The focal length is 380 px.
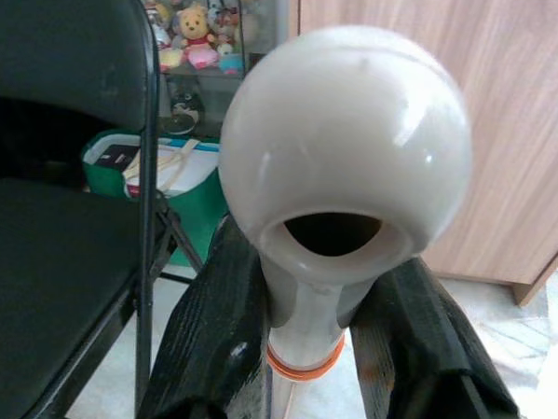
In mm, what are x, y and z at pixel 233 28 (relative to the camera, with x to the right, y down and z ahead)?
(-111, -441, 923)

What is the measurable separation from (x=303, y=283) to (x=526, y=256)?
889 mm

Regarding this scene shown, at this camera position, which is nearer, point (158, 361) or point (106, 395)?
point (158, 361)

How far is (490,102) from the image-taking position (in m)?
0.578

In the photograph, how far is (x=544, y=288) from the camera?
3.041 feet

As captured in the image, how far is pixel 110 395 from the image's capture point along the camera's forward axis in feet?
2.499

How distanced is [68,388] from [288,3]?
547mm

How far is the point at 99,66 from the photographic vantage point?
419 millimetres

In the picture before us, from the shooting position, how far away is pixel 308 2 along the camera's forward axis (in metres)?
0.519

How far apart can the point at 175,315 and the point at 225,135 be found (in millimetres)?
31

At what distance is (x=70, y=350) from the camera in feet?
1.377

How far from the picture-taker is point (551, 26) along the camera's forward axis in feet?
1.618

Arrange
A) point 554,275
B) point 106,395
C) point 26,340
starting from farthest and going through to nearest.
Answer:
point 554,275 → point 106,395 → point 26,340

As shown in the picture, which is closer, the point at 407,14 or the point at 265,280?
the point at 265,280

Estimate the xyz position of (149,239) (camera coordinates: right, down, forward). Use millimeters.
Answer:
(-158, 37, 463)

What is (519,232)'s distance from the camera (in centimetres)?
74.7

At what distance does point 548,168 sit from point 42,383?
2.576 feet

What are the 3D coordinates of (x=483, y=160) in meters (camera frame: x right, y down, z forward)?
(0.352, -0.084, 0.650)

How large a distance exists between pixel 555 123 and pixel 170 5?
3.050 feet

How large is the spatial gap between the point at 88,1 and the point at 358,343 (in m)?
0.456

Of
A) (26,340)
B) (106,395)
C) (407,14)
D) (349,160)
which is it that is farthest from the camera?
(106,395)

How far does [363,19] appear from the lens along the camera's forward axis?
1.717 ft

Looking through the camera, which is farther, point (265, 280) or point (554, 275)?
point (554, 275)
